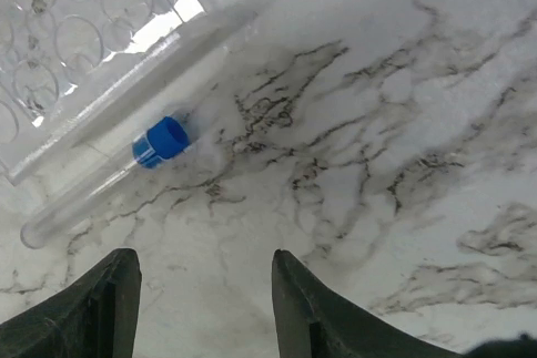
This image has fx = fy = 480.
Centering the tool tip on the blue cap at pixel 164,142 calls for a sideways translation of 0.5 in to the left.
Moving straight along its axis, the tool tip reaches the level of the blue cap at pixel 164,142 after 1.5 in.
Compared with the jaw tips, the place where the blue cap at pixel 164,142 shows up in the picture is higher.
